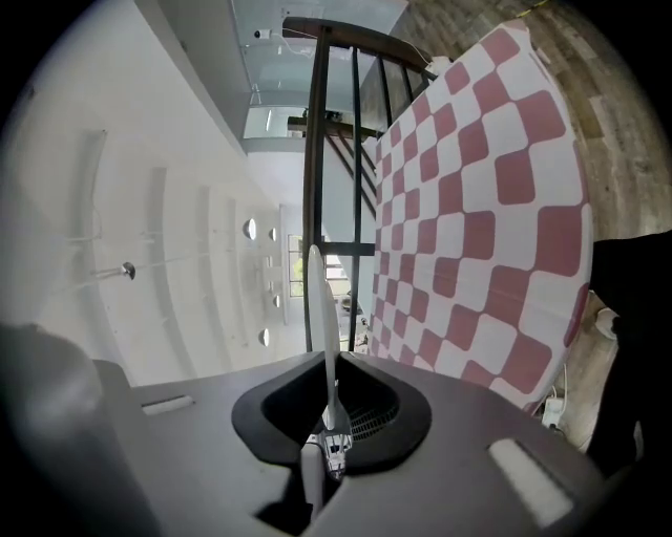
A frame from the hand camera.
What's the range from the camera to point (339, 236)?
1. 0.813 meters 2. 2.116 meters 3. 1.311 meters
2

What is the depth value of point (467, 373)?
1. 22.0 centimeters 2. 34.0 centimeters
1

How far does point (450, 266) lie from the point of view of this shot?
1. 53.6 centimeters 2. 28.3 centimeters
2

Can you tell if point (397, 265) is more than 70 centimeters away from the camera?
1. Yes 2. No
2

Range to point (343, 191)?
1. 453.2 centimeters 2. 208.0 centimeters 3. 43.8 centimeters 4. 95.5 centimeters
2

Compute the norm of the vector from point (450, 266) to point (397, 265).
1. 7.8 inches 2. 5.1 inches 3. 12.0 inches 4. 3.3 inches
1

